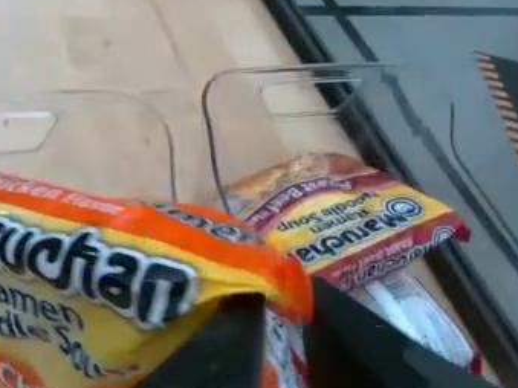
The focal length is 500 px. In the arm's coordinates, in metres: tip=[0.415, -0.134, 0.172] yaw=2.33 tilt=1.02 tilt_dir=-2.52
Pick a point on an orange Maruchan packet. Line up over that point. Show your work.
Orange Maruchan packet: at (46, 278)
Going straight down, the gripper lands at: (278, 295)
Gap right in the image ≈ -0.049 m
Gap up in the image ≈ -0.001 m
Image right, in the arm's axes = (cos(yaw), sin(yaw)) = (cos(2.33), sin(2.33)) = (-0.688, 0.725)
Image up, in the arm's axes = (-sin(yaw), cos(yaw)) = (-0.725, -0.688)
Move = gap right * image right + gap up * image up = -0.049 * (-0.688, 0.725) + (-0.001) * (-0.725, -0.688) = (0.034, -0.035) m
New position = tip + move = (0.415, -0.134) + (0.034, -0.035) = (0.449, -0.169) m
Length of the move = sqrt(0.034^2 + (-0.035)^2) = 0.049 m
Lined up before moving (within 0.02 m)? 0.049 >= 0.02, so no
